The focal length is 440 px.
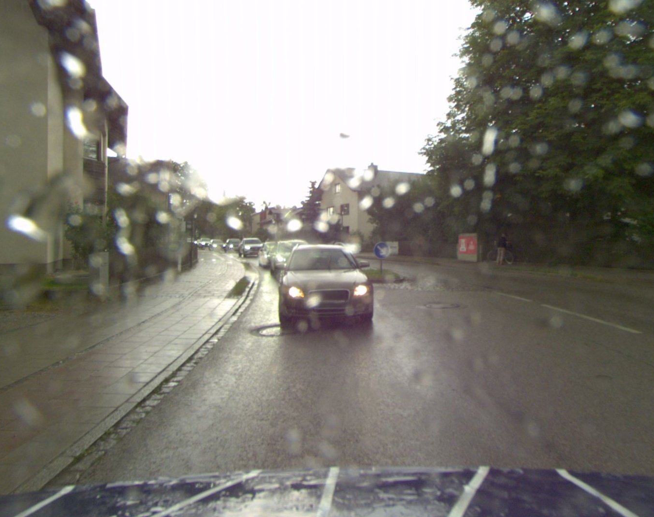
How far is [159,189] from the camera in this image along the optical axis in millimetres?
43467

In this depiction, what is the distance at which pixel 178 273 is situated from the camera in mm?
18426

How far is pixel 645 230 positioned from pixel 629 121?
12.2 ft

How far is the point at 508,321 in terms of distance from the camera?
8440mm

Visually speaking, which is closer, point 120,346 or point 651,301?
point 120,346

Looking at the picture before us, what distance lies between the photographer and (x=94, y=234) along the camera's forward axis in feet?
52.0

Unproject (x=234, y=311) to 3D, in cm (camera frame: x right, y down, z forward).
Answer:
(-214, 122, 1042)

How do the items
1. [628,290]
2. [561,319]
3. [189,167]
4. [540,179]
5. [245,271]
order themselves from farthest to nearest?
[189,167], [245,271], [540,179], [628,290], [561,319]

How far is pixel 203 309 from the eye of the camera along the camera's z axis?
1049 cm

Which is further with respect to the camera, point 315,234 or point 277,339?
point 315,234

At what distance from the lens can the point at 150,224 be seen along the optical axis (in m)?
19.8

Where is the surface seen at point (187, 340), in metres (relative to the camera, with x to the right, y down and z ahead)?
(-2.34, 1.37, 7.53)

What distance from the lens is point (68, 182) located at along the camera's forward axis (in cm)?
1716

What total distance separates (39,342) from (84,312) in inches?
107

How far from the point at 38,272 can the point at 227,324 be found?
820 cm

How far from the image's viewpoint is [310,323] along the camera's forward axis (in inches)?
293

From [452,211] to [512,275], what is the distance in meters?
6.74

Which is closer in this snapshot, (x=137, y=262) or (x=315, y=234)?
(x=137, y=262)

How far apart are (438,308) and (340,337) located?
347 cm

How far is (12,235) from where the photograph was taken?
13263mm

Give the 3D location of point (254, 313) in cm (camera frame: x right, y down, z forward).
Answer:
(-162, 124, 1012)

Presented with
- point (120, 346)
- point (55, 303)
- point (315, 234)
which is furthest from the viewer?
point (315, 234)

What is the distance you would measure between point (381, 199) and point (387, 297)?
24.8 metres
